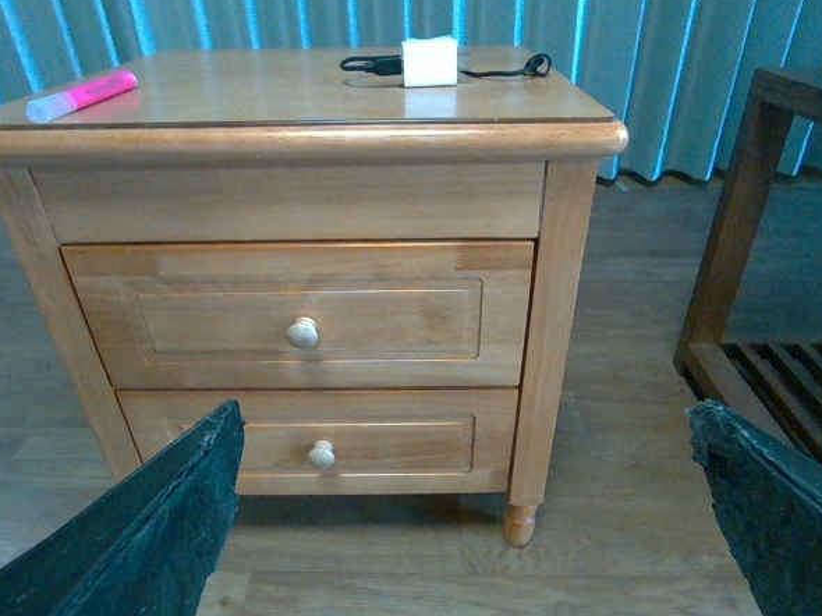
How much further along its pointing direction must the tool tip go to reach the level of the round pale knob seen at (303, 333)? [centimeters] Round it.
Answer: 29 cm
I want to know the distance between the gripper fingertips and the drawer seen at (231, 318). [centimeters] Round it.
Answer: 40 cm
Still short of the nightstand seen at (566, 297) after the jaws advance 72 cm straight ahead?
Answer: no
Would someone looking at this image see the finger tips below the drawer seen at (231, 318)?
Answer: yes
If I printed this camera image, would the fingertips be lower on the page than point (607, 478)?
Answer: no
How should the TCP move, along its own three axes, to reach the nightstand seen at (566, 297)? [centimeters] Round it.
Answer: right: 12 cm, down: 16 cm, forward: 31 cm
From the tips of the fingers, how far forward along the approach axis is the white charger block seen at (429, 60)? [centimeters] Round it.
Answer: 43 cm
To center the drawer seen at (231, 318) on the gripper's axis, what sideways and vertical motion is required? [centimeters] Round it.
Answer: left: 16 cm, down: 18 cm
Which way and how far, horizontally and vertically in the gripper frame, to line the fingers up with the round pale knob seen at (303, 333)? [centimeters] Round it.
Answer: left: 10 cm, down: 18 cm
